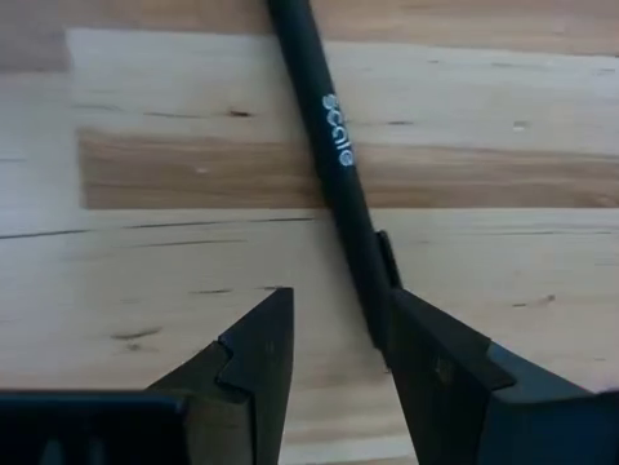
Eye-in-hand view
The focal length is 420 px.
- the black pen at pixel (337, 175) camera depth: 109 millimeters
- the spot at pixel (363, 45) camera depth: 110 millimeters
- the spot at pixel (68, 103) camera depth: 103 millimeters
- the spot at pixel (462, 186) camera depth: 124 millimeters
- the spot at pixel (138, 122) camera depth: 106 millimeters
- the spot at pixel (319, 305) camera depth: 126 millimeters
